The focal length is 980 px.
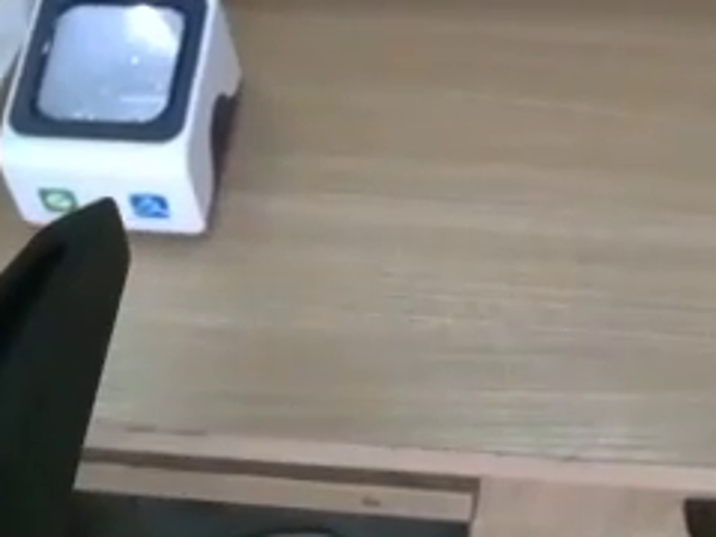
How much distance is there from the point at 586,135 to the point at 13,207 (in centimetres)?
30.1

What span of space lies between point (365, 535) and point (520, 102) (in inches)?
27.00

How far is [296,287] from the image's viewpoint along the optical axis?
47.7 cm

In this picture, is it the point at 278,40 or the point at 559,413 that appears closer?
the point at 559,413

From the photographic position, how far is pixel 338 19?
56.4 centimetres

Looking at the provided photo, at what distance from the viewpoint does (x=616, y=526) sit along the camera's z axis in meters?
0.534

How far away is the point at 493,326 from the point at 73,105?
22.3 centimetres

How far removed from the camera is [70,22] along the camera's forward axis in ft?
1.601

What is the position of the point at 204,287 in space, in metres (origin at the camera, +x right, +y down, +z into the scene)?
(-0.073, 0.009, 0.478)

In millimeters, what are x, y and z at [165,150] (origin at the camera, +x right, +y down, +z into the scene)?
(-87, -54, 456)

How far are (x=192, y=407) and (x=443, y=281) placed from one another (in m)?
0.133

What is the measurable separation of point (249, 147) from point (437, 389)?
0.167 m

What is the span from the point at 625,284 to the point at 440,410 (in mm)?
113

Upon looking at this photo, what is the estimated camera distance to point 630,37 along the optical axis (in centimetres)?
55.2

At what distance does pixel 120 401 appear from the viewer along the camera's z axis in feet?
1.483

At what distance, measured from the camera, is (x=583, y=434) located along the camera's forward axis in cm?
44.0

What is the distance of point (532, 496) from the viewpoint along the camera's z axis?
50.2cm

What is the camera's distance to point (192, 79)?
0.471m

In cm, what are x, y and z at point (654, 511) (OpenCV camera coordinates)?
(15.9, 13.0, 51.2)
